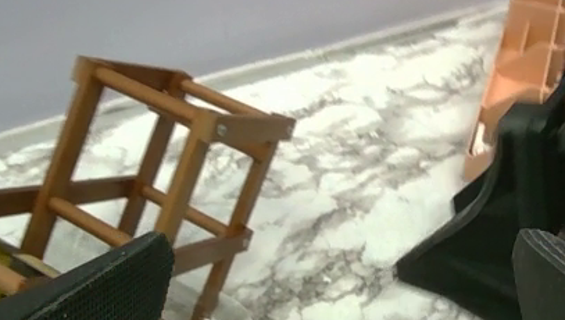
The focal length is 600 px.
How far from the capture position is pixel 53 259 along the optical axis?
1.998 feet

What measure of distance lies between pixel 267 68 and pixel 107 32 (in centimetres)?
20.1

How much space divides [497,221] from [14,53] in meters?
0.62

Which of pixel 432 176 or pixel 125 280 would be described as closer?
pixel 125 280

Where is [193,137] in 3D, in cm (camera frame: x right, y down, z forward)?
(-5.8, -1.5, 42.3)

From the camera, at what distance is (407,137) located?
28.15 inches

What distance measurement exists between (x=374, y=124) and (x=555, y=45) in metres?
0.24

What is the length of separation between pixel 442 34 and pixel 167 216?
1.825 ft

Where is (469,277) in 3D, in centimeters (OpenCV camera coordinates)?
(8.2, 5.1, 25.2)

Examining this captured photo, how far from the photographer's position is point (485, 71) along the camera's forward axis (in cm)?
78.2

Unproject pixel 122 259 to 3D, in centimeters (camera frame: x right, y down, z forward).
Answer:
(-3.1, 2.0, 12.5)

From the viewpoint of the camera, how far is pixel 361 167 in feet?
2.25

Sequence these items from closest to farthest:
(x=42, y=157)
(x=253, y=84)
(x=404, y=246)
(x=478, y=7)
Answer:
(x=404, y=246)
(x=42, y=157)
(x=253, y=84)
(x=478, y=7)

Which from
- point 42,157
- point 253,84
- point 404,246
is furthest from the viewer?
point 253,84

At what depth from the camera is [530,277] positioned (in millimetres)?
131

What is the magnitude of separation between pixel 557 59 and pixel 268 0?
1.180 feet

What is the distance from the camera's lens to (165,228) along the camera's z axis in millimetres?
430

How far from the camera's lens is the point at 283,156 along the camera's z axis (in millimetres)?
708

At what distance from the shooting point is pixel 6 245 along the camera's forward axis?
1.459ft

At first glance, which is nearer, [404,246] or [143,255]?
[143,255]

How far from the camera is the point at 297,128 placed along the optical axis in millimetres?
734

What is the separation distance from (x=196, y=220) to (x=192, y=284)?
7.1 cm

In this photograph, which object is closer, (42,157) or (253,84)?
(42,157)
